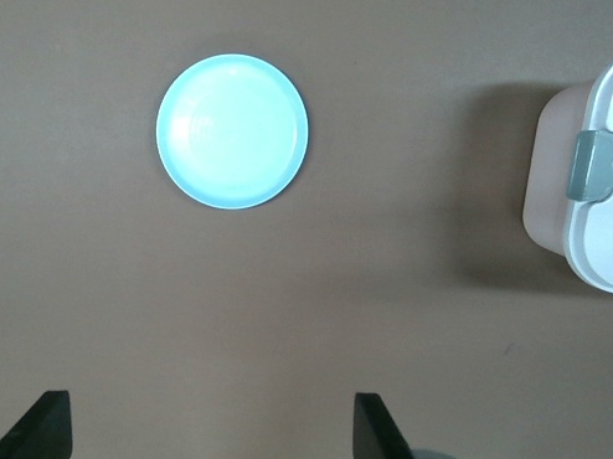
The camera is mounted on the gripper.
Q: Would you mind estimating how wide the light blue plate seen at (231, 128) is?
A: Roughly 7.3 inches
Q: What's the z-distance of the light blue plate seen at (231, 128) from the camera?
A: Roughly 23.5 inches
